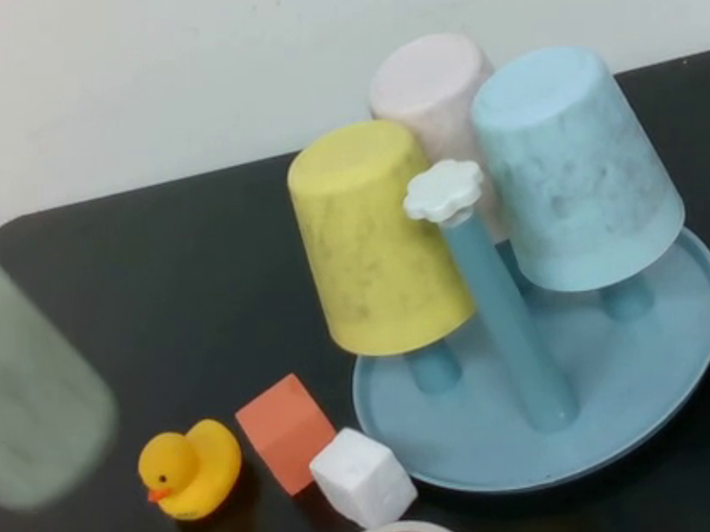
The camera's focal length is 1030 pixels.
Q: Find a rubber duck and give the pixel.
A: <190, 472>
